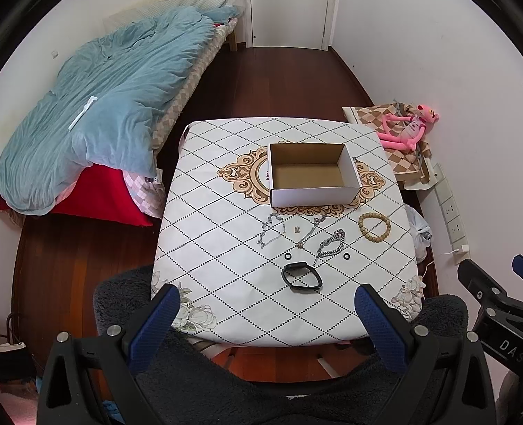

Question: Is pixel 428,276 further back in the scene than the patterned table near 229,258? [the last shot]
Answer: Yes

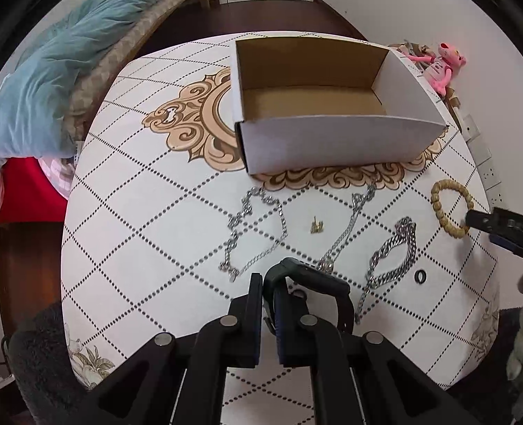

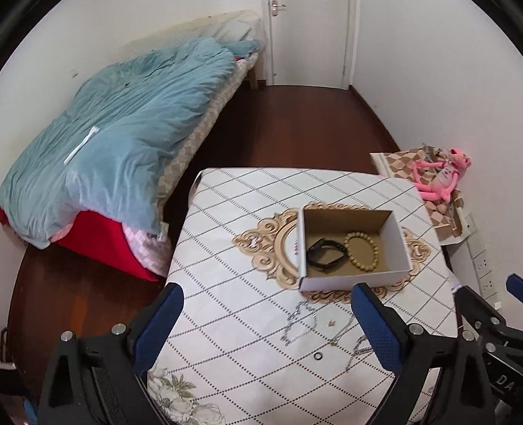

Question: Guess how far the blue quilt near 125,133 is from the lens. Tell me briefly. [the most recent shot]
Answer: About 41.5 cm.

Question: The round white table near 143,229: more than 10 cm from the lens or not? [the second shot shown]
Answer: Yes

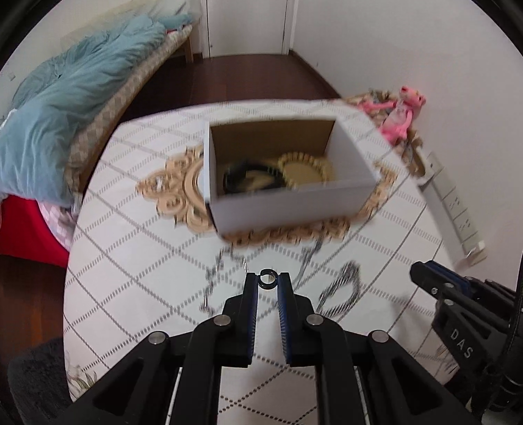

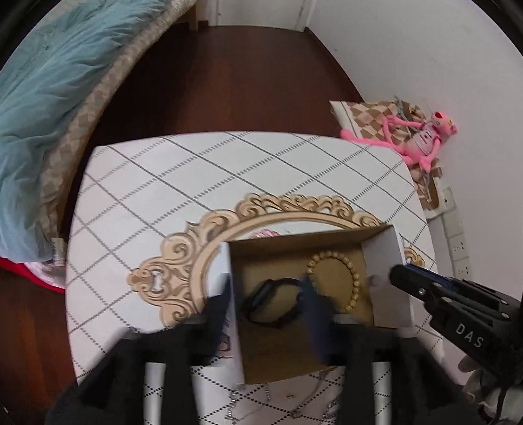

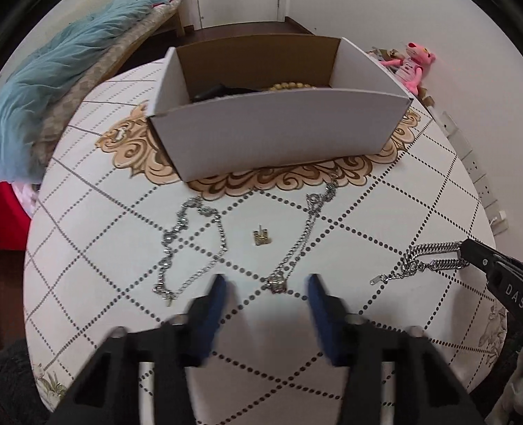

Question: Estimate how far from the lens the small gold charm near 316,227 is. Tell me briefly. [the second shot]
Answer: 17.0 cm.

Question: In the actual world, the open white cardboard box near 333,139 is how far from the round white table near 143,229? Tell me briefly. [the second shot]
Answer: approx 17.8 cm

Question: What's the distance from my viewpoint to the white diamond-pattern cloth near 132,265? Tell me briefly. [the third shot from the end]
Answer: 21.6 cm or so.

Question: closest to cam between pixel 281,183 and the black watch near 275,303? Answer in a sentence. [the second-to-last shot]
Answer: That would be the black watch near 275,303.

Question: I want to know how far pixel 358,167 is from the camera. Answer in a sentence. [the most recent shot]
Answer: The camera is 17.0 cm from pixel 358,167.

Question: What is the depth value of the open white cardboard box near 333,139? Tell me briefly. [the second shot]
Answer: Somewhere near 14.5 cm.

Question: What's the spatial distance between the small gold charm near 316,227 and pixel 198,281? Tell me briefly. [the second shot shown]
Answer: 10.6 cm or so.

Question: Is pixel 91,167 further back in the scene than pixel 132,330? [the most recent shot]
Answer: Yes

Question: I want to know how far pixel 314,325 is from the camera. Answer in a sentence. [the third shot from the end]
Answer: I'd say 6.6 cm.

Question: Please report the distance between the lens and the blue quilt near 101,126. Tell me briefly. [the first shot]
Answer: Depth: 40.6 cm.

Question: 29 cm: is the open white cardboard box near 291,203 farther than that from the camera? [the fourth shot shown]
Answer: No

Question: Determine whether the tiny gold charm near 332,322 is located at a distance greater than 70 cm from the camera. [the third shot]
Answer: No

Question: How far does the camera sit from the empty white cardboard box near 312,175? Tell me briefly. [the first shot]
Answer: 48.5 cm or so.

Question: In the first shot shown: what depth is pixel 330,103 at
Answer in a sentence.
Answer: It's about 135.1 cm away.

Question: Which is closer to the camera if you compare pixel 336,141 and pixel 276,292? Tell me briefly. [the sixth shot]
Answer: Looks like pixel 276,292.

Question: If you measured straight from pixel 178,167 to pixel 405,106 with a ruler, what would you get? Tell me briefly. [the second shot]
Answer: About 24.5 cm apart.

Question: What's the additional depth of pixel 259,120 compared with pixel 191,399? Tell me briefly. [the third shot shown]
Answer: 136.2 cm more distance.

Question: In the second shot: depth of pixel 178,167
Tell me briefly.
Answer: Around 19.2 cm.

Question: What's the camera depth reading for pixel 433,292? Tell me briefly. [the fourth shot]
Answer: 11.3 cm or so.

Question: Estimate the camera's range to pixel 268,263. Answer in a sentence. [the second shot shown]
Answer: It's 16.2 cm away.

